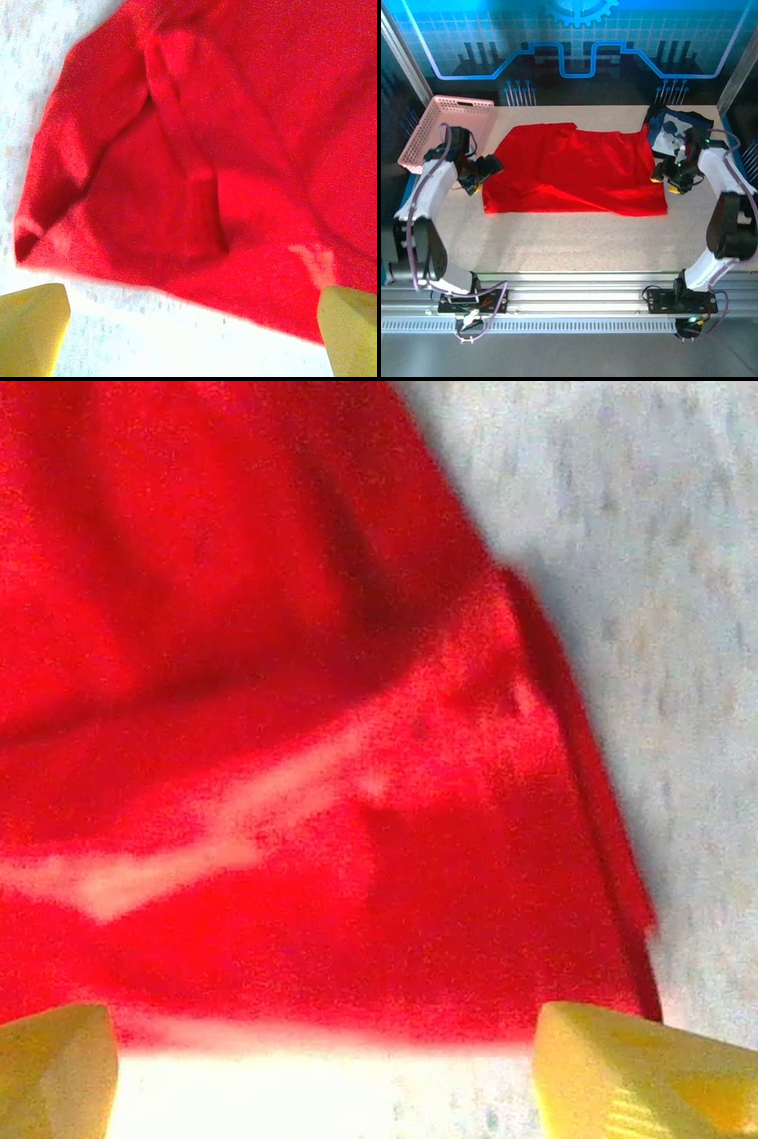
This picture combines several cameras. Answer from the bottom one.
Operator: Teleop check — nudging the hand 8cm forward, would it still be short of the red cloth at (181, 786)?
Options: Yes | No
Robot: Yes
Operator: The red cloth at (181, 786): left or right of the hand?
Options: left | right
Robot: left
